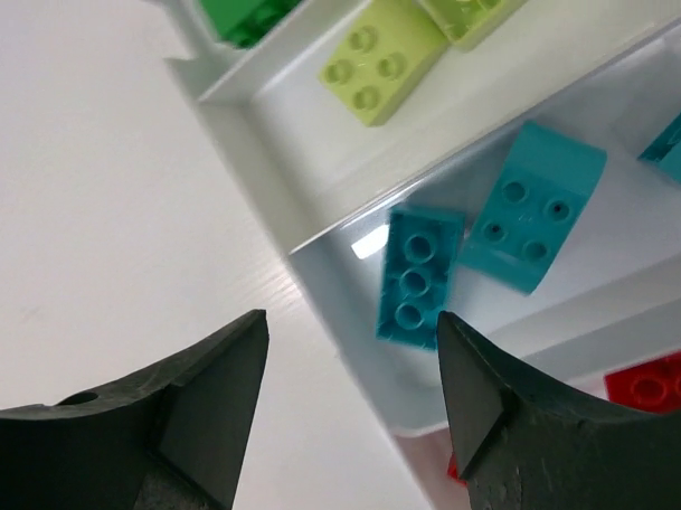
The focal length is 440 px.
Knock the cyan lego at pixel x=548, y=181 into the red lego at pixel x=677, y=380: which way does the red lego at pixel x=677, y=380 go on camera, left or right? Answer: right
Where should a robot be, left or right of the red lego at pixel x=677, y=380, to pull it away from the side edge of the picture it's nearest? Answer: left
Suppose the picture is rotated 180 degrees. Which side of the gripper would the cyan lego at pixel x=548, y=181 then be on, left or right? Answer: left
